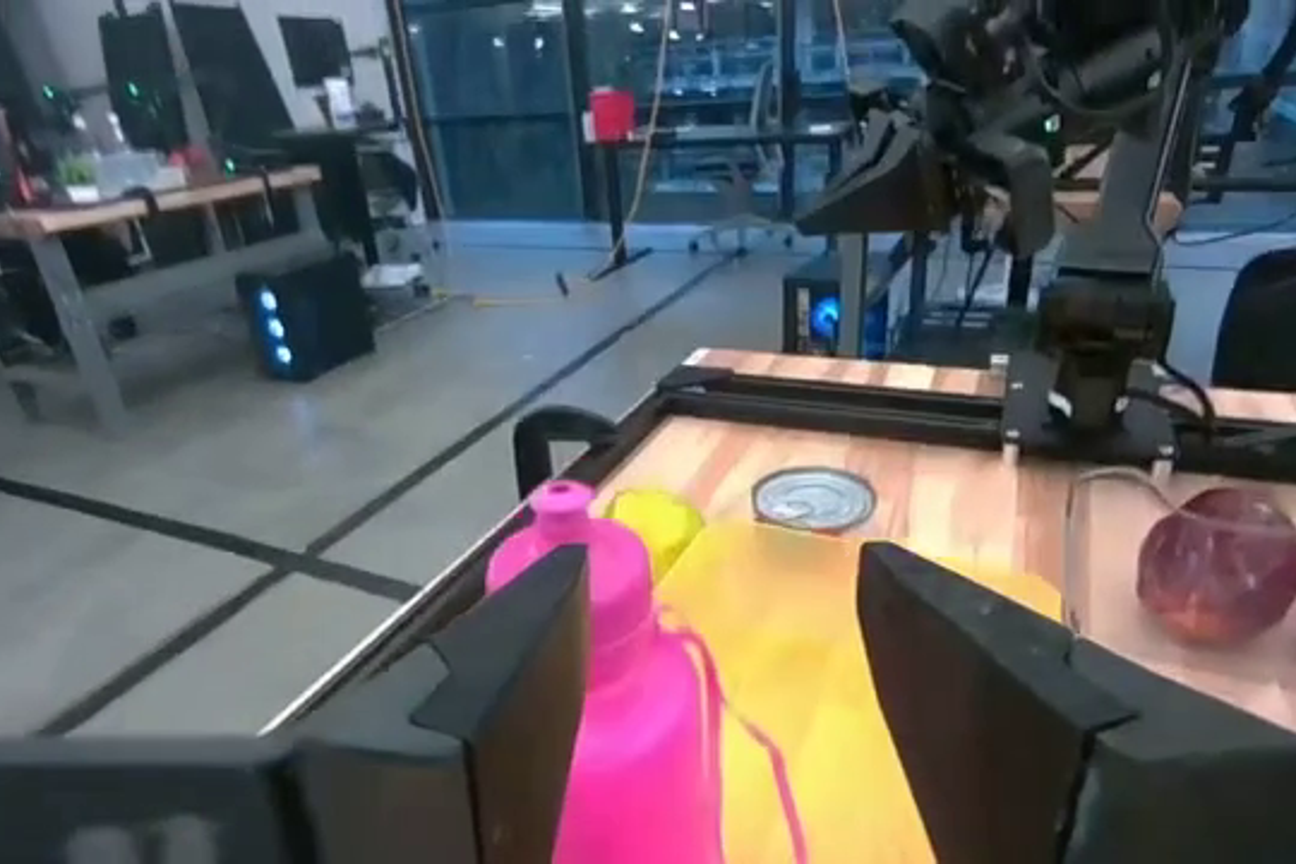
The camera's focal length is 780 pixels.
### In a depth map coloured red for near and blue for far, would the small dark red fruit at (x=1225, y=553) be bluer than the pink bottle at (x=644, y=781)?
yes

### If the arm must approach the pink bottle at (x=644, y=781) from the side without crossing over the small dark red fruit at (x=1225, y=553) in the image, should it come from the right or left?
left

### If this picture were rotated 90 degrees counterclockwise, which of the pink bottle at (x=644, y=781) or the small dark red fruit at (x=1225, y=553) would be further left?
the small dark red fruit

### If this image were projected onto a thin screen and watched from behind the screen, would the small dark red fruit at (x=1225, y=553) appear to the left or right of the pink bottle at (x=644, y=781)?
left

### Which is safer from a crop that removes the top part of the photo, the pink bottle at (x=644, y=781) or the small dark red fruit at (x=1225, y=553)?
the pink bottle

